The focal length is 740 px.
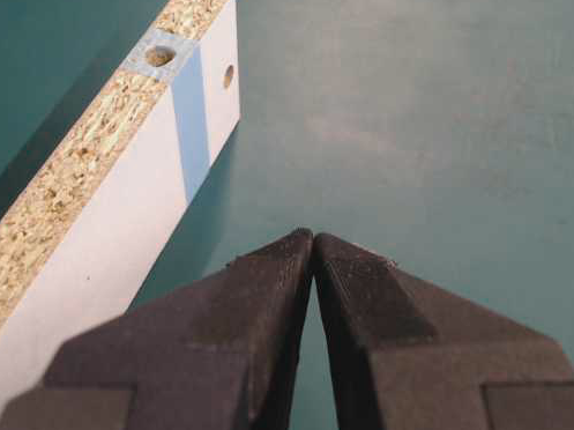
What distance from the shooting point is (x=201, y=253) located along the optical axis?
8.90 inches

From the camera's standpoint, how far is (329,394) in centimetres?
20.3

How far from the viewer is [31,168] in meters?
0.242

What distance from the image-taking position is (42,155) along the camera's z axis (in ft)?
0.805

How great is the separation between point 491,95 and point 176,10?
12.2 centimetres

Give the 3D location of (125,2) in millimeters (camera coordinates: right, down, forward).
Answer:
(-64, -84, 292)

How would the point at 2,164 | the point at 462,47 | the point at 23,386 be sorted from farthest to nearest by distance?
the point at 462,47, the point at 2,164, the point at 23,386

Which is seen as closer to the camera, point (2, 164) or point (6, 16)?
point (2, 164)

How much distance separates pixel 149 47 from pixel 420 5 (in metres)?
0.138

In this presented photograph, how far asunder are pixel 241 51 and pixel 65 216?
0.132 m

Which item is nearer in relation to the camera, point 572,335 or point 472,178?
point 572,335

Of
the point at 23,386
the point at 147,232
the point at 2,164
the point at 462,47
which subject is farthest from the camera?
the point at 462,47

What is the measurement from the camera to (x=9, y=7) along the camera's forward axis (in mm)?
290

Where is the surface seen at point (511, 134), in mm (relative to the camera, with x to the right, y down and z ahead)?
(78, -28, 256)

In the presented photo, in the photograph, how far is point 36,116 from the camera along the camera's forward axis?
0.256m

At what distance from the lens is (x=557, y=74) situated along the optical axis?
274 mm

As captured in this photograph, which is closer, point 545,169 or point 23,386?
point 23,386

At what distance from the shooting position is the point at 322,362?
0.208 metres

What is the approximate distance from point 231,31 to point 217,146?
39mm

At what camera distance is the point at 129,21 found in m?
0.285

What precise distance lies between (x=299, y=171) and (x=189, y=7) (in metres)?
0.065

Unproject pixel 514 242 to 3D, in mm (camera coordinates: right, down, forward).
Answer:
(72, 9, 231)
